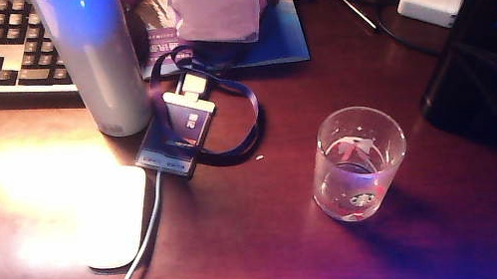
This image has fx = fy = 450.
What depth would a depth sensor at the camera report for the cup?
I'd say 459 millimetres.
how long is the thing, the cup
I'd guess 114 millimetres.
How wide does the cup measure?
Just about 75 millimetres.
